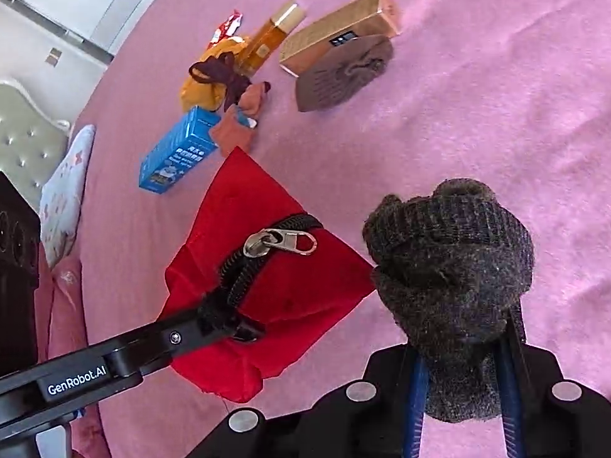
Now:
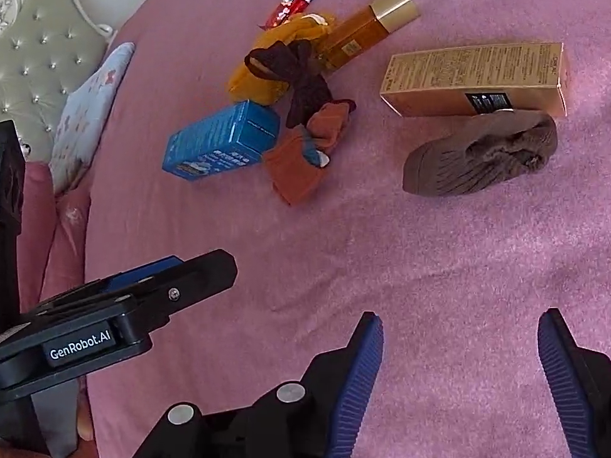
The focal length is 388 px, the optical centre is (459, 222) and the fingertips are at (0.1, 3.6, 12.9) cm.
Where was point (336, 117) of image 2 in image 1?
[257, 93]
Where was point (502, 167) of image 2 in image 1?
[360, 77]
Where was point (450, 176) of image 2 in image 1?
[325, 90]
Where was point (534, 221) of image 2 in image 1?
[385, 99]
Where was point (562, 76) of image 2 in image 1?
[383, 6]
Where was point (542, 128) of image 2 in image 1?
[381, 45]
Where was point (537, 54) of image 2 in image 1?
[366, 1]
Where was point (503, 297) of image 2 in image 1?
[374, 151]
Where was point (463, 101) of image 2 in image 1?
[328, 46]
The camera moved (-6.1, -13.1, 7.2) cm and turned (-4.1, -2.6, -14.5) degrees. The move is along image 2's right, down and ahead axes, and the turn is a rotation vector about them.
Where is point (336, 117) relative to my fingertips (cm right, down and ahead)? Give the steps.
Same point in image 1: (257, 93)
Lens distortion: too large to triangulate
Depth by eye ≈ 27.7 cm
Right of the camera ≈ -9.3 cm
Down from the camera ≈ -8.0 cm
From the fingertips = (right, down, depth) - fingertips = (-9.3, -8.0, 27.7) - (0.1, 3.6, 12.9) = (-9.4, -11.6, 14.8) cm
Would closing now pinch that exact spot? no
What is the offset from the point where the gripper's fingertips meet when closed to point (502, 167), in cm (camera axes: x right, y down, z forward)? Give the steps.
Same point in image 1: (360, 77)
Lens distortion: too large to triangulate
Depth by eye ≈ 23.3 cm
Right of the camera = (x - centre x) · depth / focal length = (502 - 459) · 23.3 / 388 = 2.6 cm
Down from the camera = (y - centre y) · depth / focal length = (167 - 222) · 23.3 / 388 = -3.3 cm
From the fingertips = (right, down, depth) - fingertips = (2.6, -3.3, 23.3) - (0.1, 3.6, 12.9) = (2.5, -6.9, 10.4) cm
Would closing now pinch that exact spot? no
